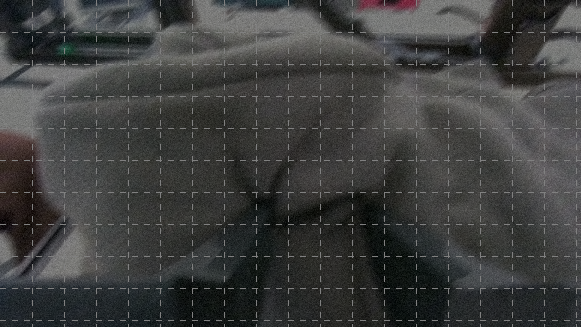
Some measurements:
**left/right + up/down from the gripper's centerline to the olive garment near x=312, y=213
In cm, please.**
Left by 0.3 cm, then up by 0.3 cm.

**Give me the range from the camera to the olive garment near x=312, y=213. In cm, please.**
10.4 cm.

